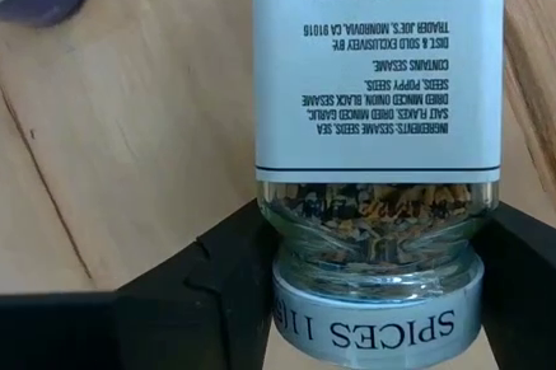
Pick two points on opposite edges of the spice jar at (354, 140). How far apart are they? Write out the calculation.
Actual span ≈ 4.0 cm
Edges: (257, 140), (499, 140)
Apparent span = 499 - 257 = 242 px
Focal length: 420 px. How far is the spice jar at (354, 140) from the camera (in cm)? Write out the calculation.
Distance from the camera = focal length · actual span / apparent span = 420 · 4.0 / 242 = 6.9 cm
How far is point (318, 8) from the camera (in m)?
0.065
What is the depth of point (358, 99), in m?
0.066
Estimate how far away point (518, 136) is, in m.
0.112
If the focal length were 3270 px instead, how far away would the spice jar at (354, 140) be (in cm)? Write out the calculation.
Distance from the camera = focal length · actual span / apparent span = 3270 · 4.0 / 242 = 54.0 cm
